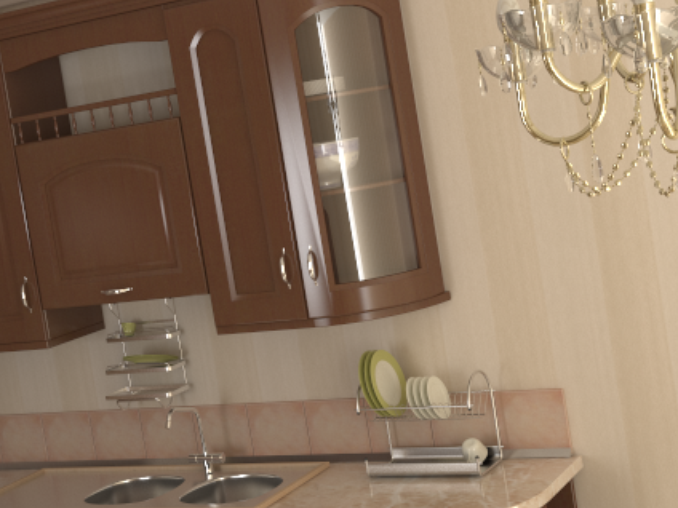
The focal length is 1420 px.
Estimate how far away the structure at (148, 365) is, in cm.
446.6
